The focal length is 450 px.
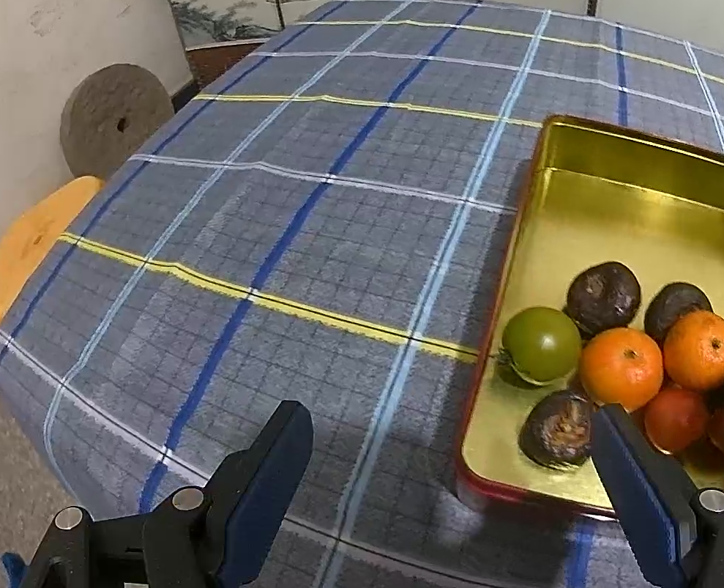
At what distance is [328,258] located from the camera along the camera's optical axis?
0.275 meters

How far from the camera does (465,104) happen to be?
0.362 m

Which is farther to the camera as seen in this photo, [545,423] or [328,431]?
[328,431]

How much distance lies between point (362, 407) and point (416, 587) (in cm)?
8.9

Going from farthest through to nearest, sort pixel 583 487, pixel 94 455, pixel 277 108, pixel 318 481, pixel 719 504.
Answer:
pixel 277 108 → pixel 94 455 → pixel 318 481 → pixel 583 487 → pixel 719 504

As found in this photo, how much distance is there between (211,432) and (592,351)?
0.632ft

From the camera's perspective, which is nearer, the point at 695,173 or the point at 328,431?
the point at 328,431

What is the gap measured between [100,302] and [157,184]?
12.4cm

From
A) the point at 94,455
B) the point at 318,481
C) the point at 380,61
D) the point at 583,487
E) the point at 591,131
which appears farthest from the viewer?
the point at 380,61

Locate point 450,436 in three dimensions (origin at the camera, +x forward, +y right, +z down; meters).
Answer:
(0.197, 0.039, 0.066)

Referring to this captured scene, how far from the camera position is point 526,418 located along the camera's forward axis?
181mm

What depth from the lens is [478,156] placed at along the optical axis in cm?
31.4

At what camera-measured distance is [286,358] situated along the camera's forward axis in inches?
9.36

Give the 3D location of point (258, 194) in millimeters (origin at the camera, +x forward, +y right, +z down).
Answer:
(326, -79, -73)

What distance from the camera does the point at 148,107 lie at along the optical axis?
140.2 centimetres

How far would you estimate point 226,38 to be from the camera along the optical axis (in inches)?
54.80

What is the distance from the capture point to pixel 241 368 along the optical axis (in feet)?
0.785

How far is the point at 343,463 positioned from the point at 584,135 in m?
0.245

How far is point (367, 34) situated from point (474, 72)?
7.06 inches

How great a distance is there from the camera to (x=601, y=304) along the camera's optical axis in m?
0.195

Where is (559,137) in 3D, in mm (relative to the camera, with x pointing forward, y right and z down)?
(263, 127, -105)

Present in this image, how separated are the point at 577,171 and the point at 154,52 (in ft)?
5.603

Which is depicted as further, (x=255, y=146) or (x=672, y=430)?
(x=255, y=146)
